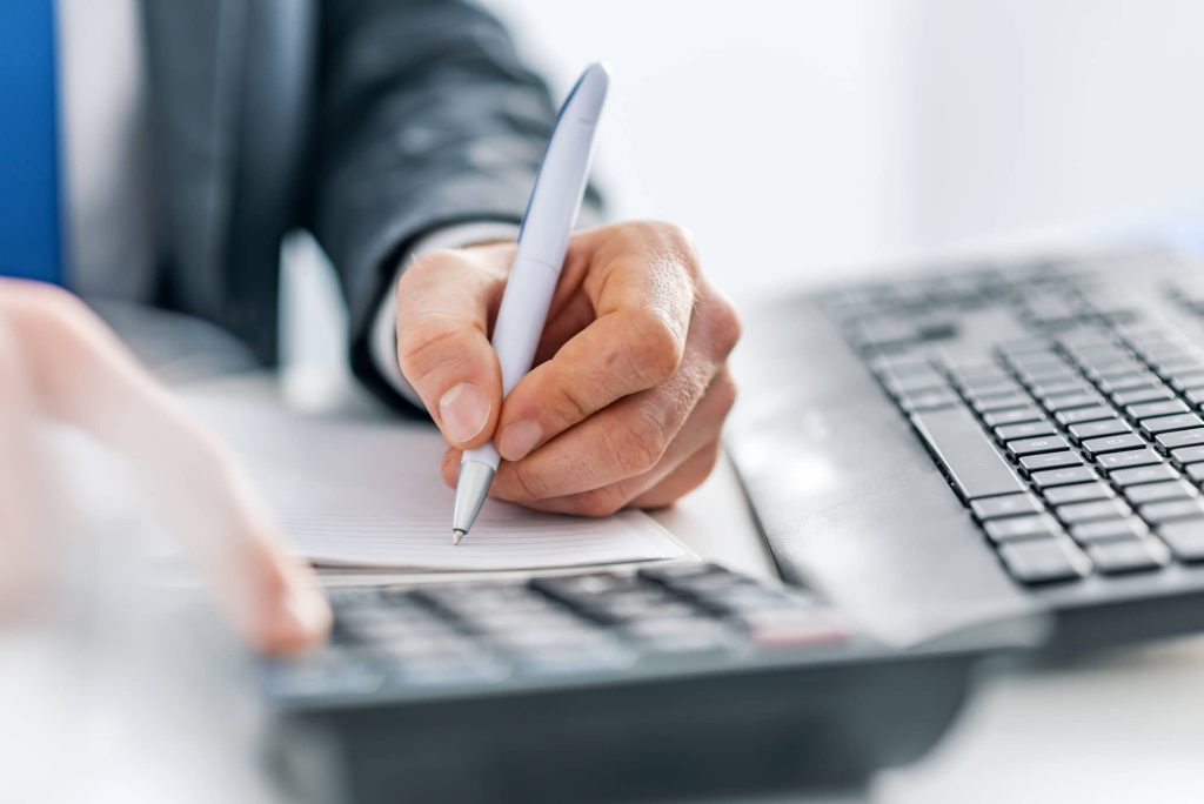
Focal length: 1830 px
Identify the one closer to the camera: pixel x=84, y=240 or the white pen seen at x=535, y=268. the white pen seen at x=535, y=268
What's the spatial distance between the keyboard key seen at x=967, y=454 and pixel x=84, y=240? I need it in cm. approximately 39.2 centimeters
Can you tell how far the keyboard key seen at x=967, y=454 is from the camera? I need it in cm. approximately 49.3 centimeters
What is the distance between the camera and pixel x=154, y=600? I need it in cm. approximately 47.3 centimeters
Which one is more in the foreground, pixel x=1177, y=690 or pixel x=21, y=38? pixel x=1177, y=690
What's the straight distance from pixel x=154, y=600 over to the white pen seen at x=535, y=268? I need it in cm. approximately 13.9 centimeters
